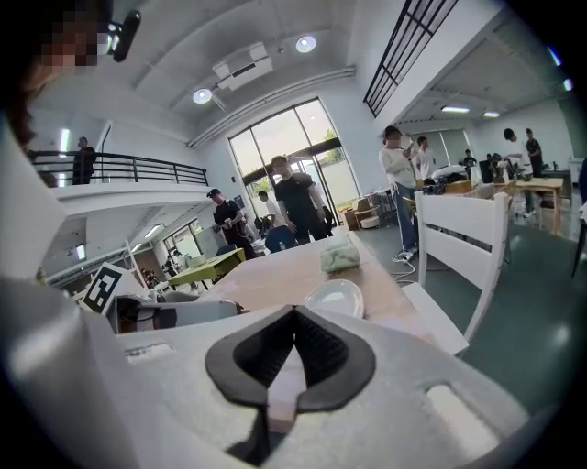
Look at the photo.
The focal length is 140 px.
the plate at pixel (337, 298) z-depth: 0.26 meters
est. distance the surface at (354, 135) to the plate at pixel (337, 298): 4.91 meters
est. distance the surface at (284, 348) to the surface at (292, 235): 1.72 meters
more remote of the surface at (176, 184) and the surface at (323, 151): the surface at (323, 151)
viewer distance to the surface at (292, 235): 1.80 meters
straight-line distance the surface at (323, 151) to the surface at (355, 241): 4.39 meters
